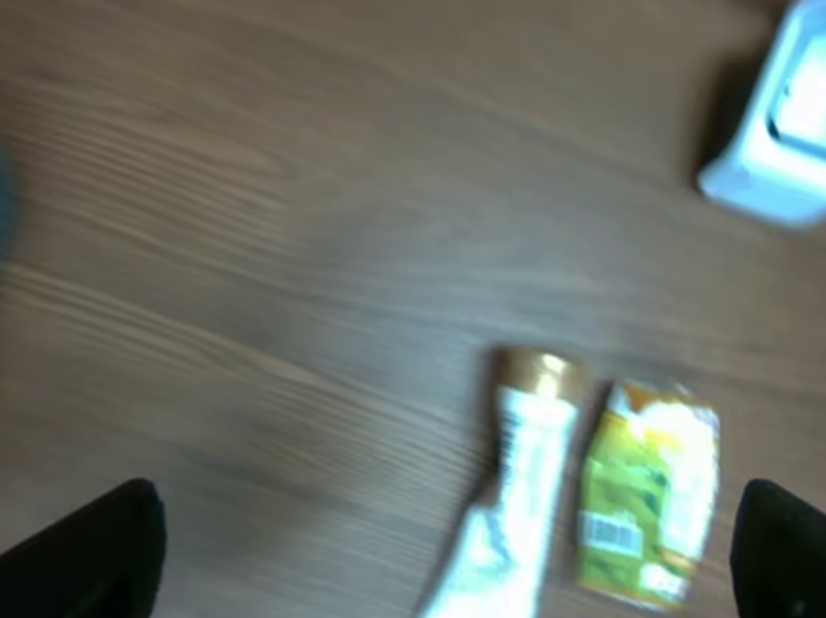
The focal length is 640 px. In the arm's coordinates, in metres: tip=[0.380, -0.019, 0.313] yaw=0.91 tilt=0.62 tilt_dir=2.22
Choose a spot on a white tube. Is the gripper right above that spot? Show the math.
White tube: pixel (481, 605)
Spot straight below the gripper: (347, 412)
Gap right in the picture ≈ 0.079 m
Gap up in the picture ≈ -0.110 m
Picture right, in the arm's axes = (cos(yaw), sin(yaw)) = (cos(0.91), sin(0.91)) = (0.614, 0.790)
Picture up, in the arm's axes = (-sin(yaw), cos(yaw)) = (-0.790, 0.614)
Move = gap right · picture right + gap up · picture up = 0.079 · (0.614, 0.790) + (-0.110) · (-0.790, 0.614) = (0.135, -0.005) m
Goal = tip + move = (0.380, -0.019) + (0.135, -0.005) = (0.515, -0.024) m
Length of the move = √(0.135² + (-0.005)²) = 0.135 m
Lined up (within 0.02 m)? 0.135 ≥ 0.02, so no
